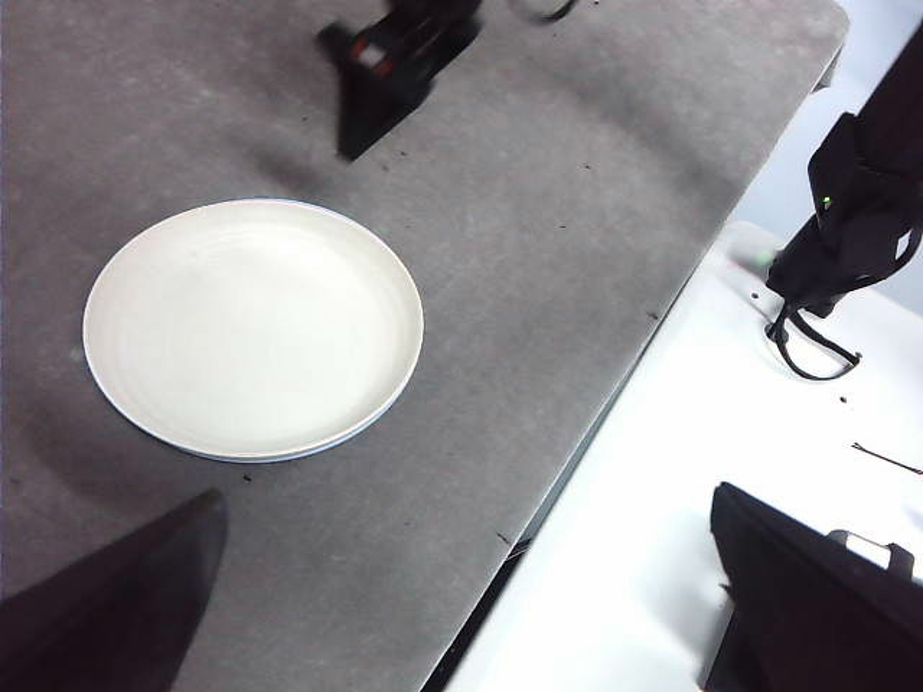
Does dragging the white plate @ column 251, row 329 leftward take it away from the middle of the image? yes
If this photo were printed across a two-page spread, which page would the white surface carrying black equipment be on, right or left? right
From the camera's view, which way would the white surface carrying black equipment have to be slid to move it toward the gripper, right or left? left
